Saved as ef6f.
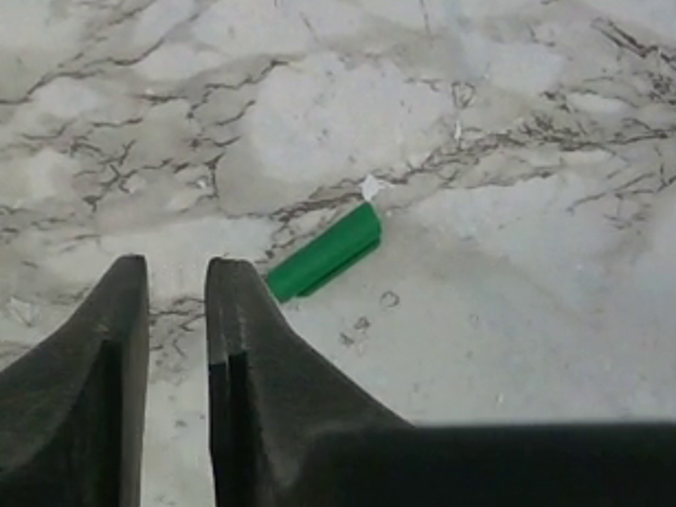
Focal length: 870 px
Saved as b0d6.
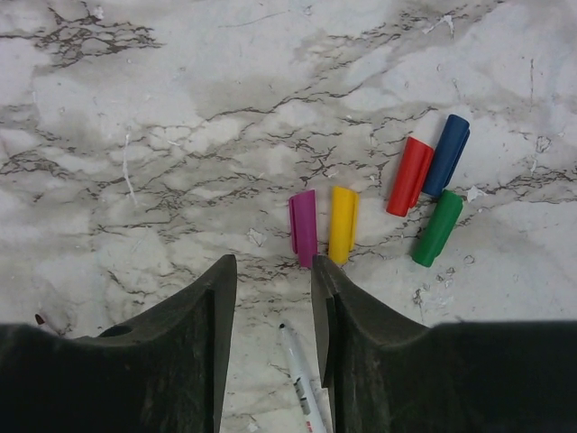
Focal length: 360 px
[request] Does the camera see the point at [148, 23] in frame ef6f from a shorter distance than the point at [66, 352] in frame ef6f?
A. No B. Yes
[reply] A
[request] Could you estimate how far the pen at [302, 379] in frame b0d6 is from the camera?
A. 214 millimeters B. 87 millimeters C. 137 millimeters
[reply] A
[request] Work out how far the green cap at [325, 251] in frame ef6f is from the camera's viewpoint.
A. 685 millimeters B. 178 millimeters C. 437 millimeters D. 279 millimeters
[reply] D
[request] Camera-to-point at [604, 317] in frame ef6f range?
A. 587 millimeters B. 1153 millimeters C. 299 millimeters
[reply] C
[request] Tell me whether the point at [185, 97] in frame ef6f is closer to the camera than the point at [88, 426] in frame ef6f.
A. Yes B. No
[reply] B
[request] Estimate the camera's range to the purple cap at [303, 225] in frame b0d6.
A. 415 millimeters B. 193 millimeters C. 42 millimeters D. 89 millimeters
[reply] B
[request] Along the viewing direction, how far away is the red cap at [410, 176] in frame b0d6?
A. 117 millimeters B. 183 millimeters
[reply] B
